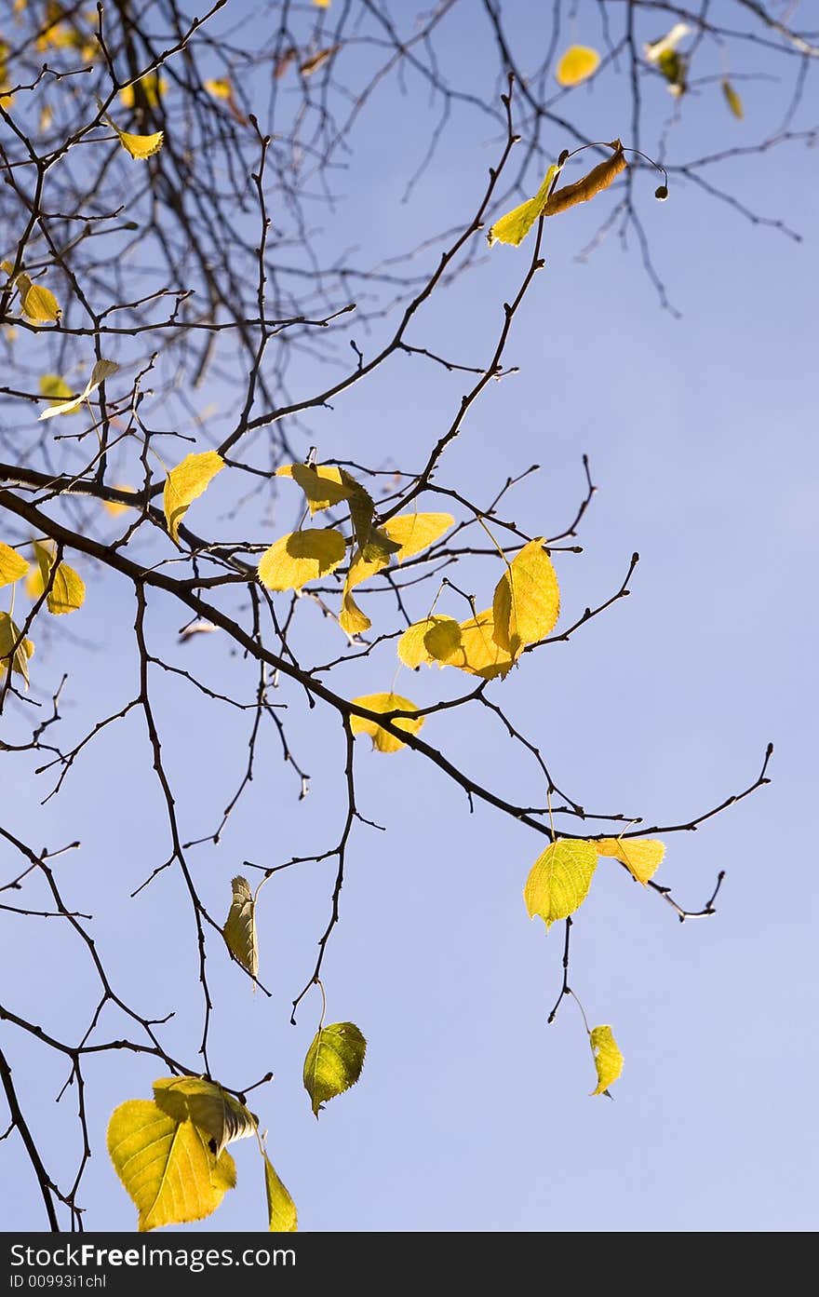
[INFO] the curled leaf @ <333, 1062> long side: 5.2 cm
[INFO] the yellow leaf @ <166, 1165> range from camera: 73.1 cm
